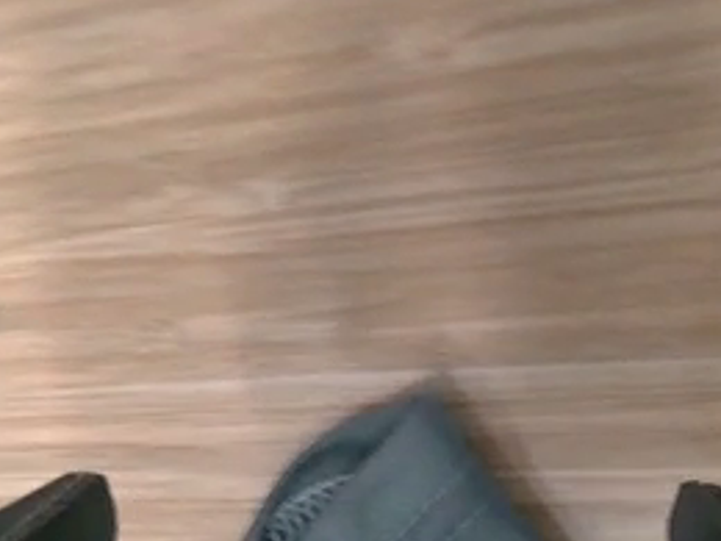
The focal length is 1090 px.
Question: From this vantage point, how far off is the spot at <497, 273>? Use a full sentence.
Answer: The distance from the camera to the spot at <497, 273> is 16.3 centimetres.

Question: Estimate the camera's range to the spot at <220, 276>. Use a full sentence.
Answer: The distance from the camera to the spot at <220, 276> comes out to 18.2 centimetres.

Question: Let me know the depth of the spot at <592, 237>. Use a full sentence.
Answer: Along the camera's viewing axis, the spot at <592, 237> is 15.7 centimetres out.

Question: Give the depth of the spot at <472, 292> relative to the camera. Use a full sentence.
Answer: The distance from the camera to the spot at <472, 292> is 16.5 centimetres.

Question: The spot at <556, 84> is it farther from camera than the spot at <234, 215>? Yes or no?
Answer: No

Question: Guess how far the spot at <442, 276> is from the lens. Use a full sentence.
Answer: From the viewpoint of this photo, the spot at <442, 276> is 16.7 centimetres away.

